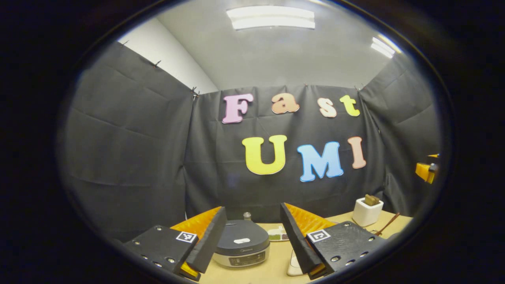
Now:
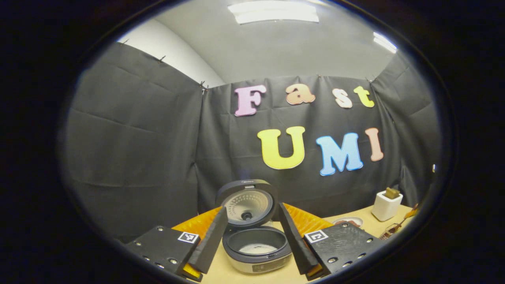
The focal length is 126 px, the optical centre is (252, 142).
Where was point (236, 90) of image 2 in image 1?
[225, 97]
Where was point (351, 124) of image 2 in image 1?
[333, 133]
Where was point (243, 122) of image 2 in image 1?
[229, 129]
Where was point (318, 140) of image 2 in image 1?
[299, 148]
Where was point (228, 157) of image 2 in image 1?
[214, 162]
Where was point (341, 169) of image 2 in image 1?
[320, 176]
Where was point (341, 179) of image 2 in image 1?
[320, 185]
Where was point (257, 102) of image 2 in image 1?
[244, 111]
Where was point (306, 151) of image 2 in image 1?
[287, 158]
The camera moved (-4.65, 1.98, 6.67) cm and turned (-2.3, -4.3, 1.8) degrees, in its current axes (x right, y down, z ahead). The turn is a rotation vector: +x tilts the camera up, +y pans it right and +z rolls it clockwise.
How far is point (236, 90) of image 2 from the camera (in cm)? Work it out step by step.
In image 1: (225, 97)
Lens distortion: too large to triangulate
Depth ≈ 112.2 cm
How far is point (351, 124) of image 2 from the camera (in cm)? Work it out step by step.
In image 1: (333, 133)
Lens distortion: too large to triangulate
Depth ≈ 77.5 cm
